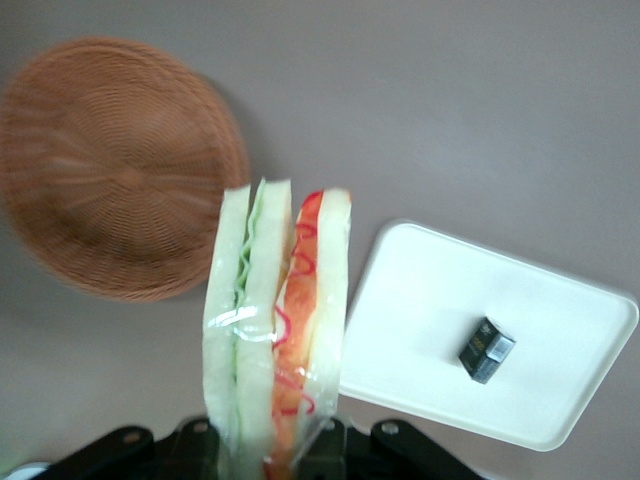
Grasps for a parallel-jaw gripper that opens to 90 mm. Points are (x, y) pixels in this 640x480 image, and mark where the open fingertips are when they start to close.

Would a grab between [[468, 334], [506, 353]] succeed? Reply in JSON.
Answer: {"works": true}

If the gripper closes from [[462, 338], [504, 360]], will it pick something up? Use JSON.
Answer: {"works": true}

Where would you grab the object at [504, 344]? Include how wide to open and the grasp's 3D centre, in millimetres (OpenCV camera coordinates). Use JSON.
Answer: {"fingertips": [[480, 314], [509, 356]], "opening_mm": 76, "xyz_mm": [230, 121, 515]}

